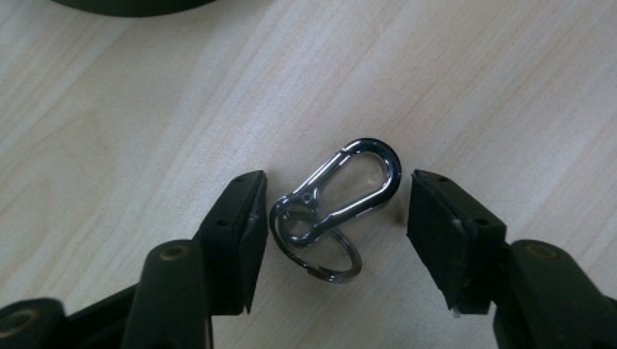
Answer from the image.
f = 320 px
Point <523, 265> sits 61 mm from the camera.
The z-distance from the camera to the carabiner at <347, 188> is 112 mm.
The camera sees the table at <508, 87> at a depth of 111 mm.
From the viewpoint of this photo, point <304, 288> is 113 mm away.
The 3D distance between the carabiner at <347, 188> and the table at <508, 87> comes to 68 mm.
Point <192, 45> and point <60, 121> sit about 54 mm from each other.
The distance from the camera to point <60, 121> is 110 mm.
